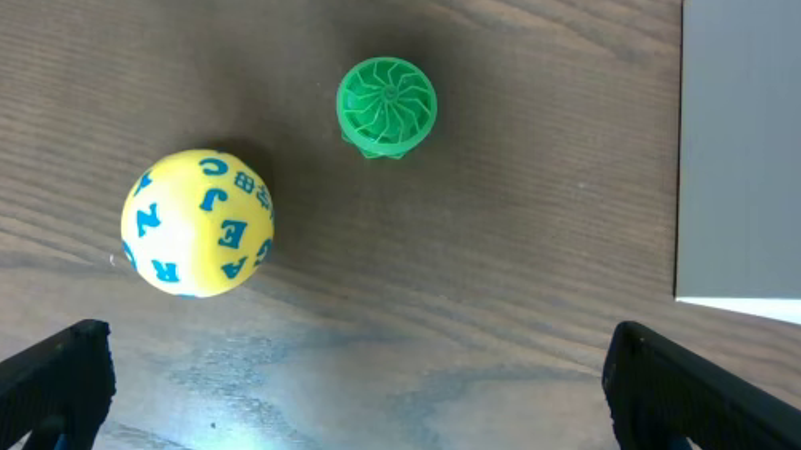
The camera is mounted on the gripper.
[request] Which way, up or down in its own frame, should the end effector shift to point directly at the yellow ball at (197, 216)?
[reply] down
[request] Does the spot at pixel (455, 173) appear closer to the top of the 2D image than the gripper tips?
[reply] yes
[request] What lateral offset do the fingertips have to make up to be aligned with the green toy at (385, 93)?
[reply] right by 1.7 cm
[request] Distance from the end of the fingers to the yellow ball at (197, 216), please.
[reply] roughly 12.7 cm
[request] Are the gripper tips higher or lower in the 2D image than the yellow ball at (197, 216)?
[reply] lower
